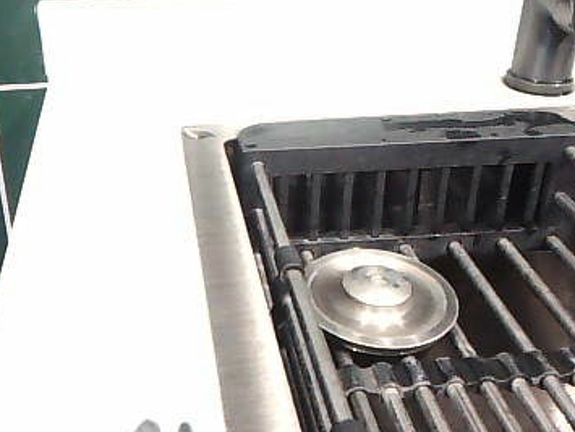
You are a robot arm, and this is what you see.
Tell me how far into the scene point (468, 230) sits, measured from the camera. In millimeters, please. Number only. 478
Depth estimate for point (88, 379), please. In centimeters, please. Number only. 26.1
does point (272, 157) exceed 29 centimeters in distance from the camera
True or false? True
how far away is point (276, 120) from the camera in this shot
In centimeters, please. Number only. 46.9
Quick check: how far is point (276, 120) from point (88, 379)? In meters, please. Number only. 0.248
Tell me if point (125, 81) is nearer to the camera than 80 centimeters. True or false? True
